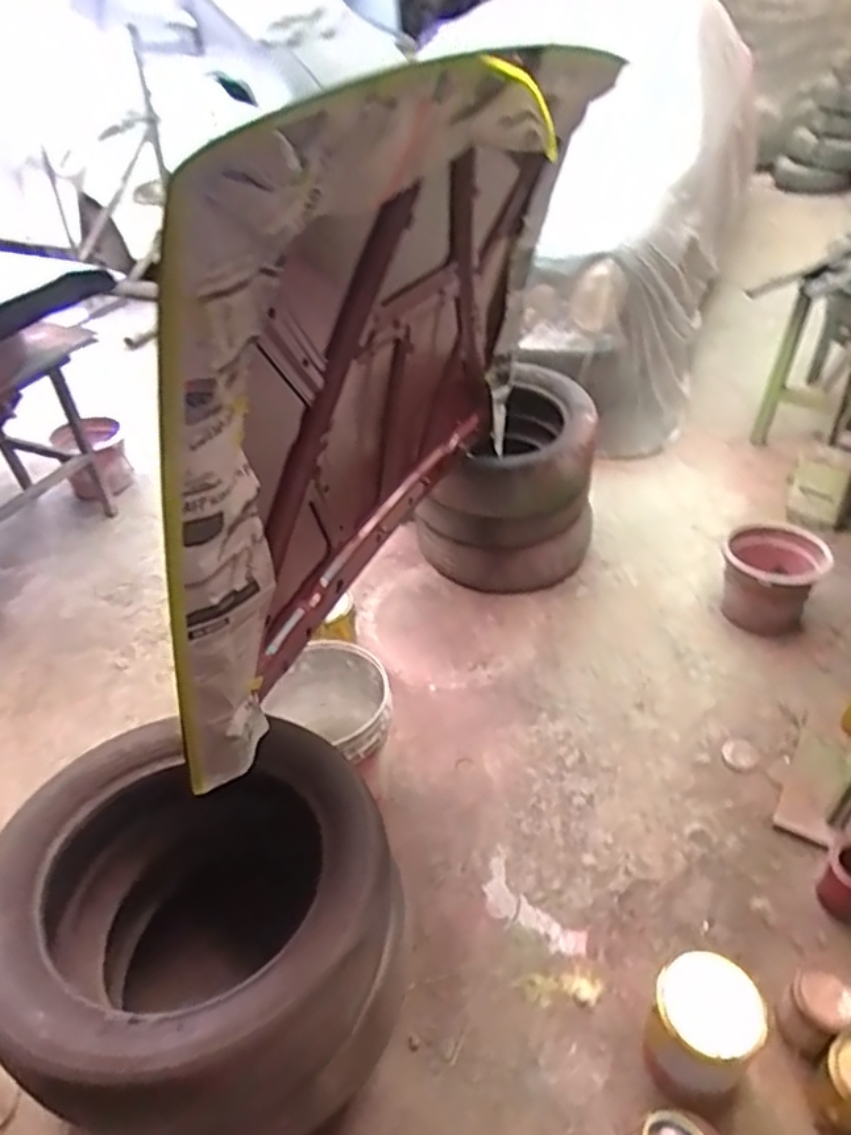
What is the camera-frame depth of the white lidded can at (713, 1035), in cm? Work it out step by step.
Edge pixels: (707, 951), (707, 1102)
Real size across the view ~ 24.4 cm
Size in pixels = 1102 - 951 = 151 px
Focal length ~ 740 px
Depth = focal length * real size / size in pixels = 740 * 24.4 / 151 = 119.6 cm
